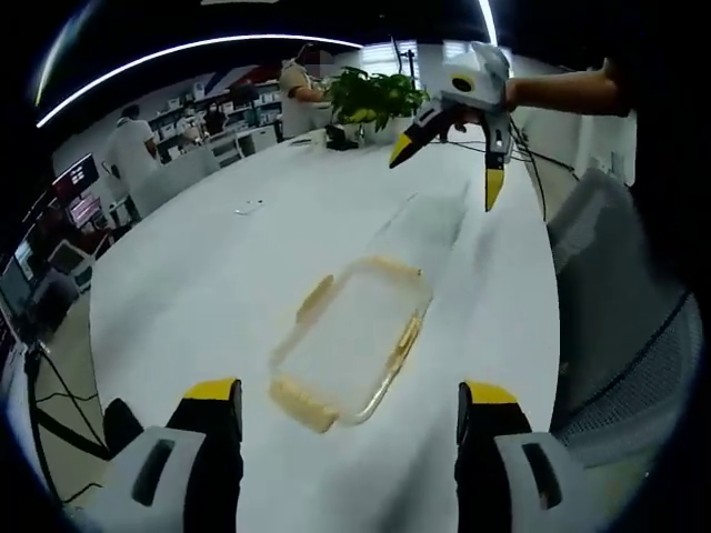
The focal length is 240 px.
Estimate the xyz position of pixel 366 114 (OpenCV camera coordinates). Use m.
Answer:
(0.048, -0.538, 0.660)

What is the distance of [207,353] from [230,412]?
19.0cm

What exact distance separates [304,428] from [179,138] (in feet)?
18.729

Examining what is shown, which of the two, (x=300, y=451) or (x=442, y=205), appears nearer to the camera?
(x=300, y=451)

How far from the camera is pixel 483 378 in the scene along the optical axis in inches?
6.86

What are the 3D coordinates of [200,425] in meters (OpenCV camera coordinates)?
(-0.056, 0.056, 0.060)

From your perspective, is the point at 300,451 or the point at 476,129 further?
the point at 476,129

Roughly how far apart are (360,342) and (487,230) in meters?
0.278

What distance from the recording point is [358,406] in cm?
17.3

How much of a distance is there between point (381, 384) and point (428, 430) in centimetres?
5.8

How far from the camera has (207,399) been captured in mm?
76

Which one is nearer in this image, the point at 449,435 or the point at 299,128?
the point at 449,435

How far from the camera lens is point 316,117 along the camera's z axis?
136.9 cm

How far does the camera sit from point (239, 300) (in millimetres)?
276

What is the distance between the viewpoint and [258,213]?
1.471 feet

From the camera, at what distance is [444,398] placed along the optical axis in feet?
0.553

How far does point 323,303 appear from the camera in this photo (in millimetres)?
256

